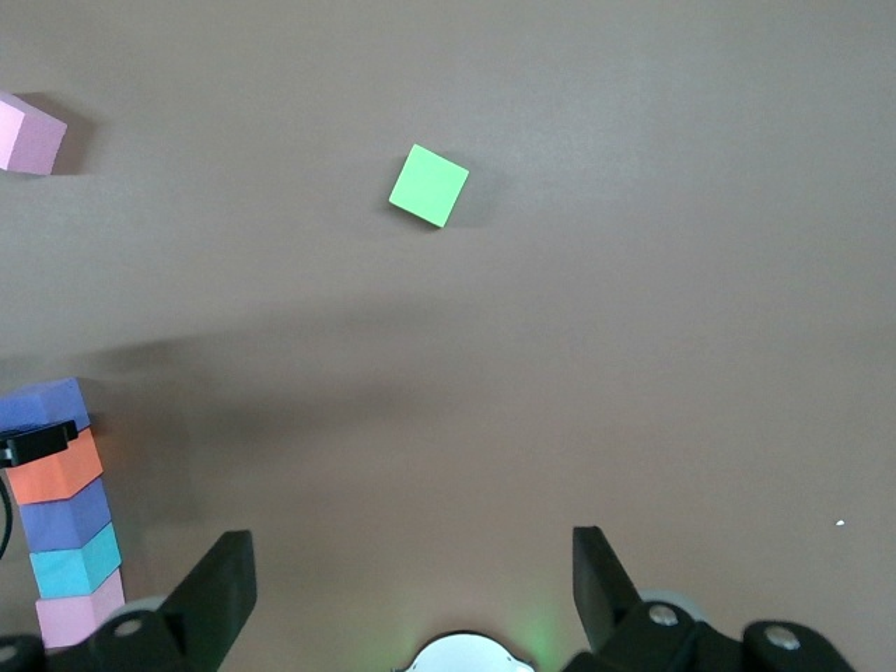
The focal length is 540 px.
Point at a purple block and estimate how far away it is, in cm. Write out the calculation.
Position in the image: (63, 524)
Opposite edges: (60, 500), (77, 548)
Size in the image = √((77 − 60)² + (548 − 500)²) = 51 px
Physical size ≈ 5.8 cm
Distance = focal length × physical size / size in the image = 540 × 5.8 / 51 = 61.4 cm
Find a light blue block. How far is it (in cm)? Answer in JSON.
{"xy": [73, 573], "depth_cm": 61.1}
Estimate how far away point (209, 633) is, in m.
0.121
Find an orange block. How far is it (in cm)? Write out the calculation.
Position in the image: (53, 476)
Opposite edges: (48, 456), (69, 497)
Size in the image = √((69 − 48)² + (497 − 456)²) = 46 px
Physical size ≈ 5.2 cm
Distance = focal length × physical size / size in the image = 540 × 5.2 / 46 = 61.0 cm
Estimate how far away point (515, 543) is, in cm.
68.2
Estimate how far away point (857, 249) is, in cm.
60.7
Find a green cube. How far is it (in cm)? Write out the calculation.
Position in the image: (430, 181)
Opposite edges: (401, 172), (455, 199)
Size in the image = √((455 − 401)² + (199 − 172)²) = 60 px
Physical size ≈ 5.9 cm
Distance = focal length × physical size / size in the image = 540 × 5.9 / 60 = 53.1 cm
